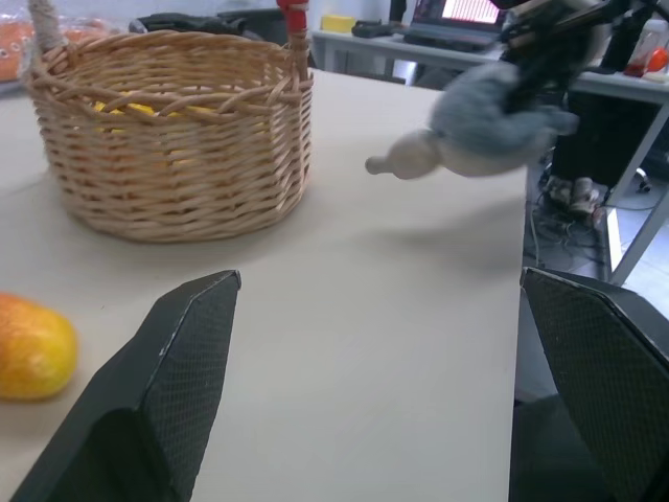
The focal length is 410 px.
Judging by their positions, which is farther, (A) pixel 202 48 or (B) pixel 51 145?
(A) pixel 202 48

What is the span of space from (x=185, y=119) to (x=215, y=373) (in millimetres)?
203

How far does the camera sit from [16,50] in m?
0.531

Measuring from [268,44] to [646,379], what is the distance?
0.397 m

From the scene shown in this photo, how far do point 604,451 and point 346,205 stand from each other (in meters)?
0.300

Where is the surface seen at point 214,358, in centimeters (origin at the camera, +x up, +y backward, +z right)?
(-2.1, -8.2, -2.4)

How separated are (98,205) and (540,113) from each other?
31.6cm

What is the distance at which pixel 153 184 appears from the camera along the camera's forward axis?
263 millimetres

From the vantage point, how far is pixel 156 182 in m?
0.263

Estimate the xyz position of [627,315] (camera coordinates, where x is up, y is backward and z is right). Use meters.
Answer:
(-0.011, -0.068, 0.049)

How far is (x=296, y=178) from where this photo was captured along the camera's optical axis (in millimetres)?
309

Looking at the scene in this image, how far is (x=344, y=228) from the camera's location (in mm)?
328

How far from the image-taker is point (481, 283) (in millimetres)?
288

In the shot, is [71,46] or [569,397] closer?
[569,397]

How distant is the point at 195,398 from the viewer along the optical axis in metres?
0.071

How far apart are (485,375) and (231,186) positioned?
194mm

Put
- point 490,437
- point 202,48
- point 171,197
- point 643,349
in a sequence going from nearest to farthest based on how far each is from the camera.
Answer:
point 643,349
point 490,437
point 171,197
point 202,48

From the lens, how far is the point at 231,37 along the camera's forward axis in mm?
390

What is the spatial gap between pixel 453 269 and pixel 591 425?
22.7 centimetres

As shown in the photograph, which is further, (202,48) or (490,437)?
(202,48)

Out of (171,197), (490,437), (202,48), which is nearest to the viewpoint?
(490,437)

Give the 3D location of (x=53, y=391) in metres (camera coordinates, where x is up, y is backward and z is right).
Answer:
(-0.060, -0.176, -0.121)

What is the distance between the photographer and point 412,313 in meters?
0.255
